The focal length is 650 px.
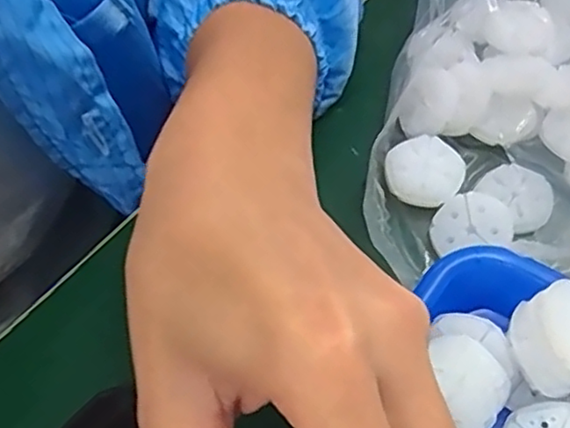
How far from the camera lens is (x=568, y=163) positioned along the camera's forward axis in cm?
31.2

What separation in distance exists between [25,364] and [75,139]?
0.103 metres

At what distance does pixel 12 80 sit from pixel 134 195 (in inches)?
4.11

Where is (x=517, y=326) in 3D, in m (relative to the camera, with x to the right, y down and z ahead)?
(0.089, 0.043, 0.234)

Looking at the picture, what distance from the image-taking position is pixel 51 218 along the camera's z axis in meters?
0.372

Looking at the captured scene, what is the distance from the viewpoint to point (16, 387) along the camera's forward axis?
0.997ft

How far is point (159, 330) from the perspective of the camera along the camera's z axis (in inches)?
7.27

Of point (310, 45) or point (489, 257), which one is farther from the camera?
point (310, 45)

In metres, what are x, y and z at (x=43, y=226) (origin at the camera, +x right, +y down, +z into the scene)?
(-0.126, 0.008, 0.370)

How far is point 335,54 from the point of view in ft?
1.132

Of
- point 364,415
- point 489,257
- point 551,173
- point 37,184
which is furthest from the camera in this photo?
point 37,184

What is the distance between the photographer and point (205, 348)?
17.4 centimetres

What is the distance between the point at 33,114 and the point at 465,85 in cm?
19.5

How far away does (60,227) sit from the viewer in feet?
1.262

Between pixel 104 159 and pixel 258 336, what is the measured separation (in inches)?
7.14

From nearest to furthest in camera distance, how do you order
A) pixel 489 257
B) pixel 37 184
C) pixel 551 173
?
pixel 489 257 → pixel 551 173 → pixel 37 184

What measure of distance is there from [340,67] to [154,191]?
162mm

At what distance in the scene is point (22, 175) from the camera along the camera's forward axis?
1.107 feet

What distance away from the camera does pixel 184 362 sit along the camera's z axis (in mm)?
179

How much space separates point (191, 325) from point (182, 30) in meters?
0.198

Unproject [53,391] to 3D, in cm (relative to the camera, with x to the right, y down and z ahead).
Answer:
(-10.0, 7.9, 30.1)

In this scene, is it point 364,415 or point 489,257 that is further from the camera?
point 489,257

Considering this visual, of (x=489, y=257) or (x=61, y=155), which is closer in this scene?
(x=489, y=257)
